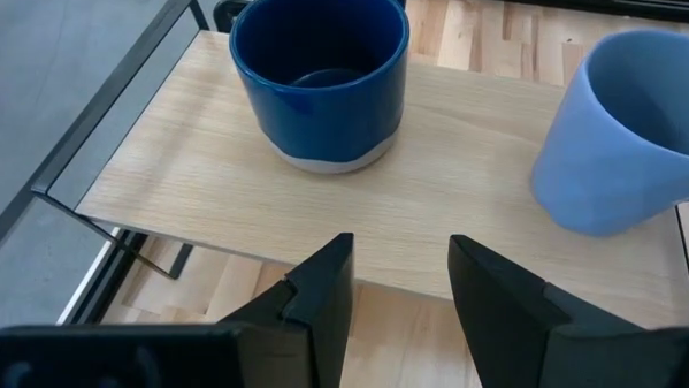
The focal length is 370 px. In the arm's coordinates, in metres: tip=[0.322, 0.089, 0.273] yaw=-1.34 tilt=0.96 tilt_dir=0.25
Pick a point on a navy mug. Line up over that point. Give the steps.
Navy mug: pixel (320, 71)
Spot straight below the gripper: (393, 342)
Offset right in the image ≈ -0.054 m
Offset up in the image ≈ 0.204 m
Image right, in the arm's axes = (cos(yaw), sin(yaw)) = (cos(-1.34), sin(-1.34)) = (0.229, -0.973)
Image up, in the arm's axes = (-sin(yaw), cos(yaw)) = (0.973, 0.229)
Move = offset right * image right + offset up * image up = -0.054 * (0.229, -0.973) + 0.204 * (0.973, 0.229) = (0.186, 0.099) m
Goal = tip + move = (0.322, 0.089) + (0.186, 0.099) = (0.508, 0.188) m
Distance to move = sqrt(0.186^2 + 0.099^2) = 0.211 m
Lined up already (within 0.02 m)? 0.211 >= 0.02, so no
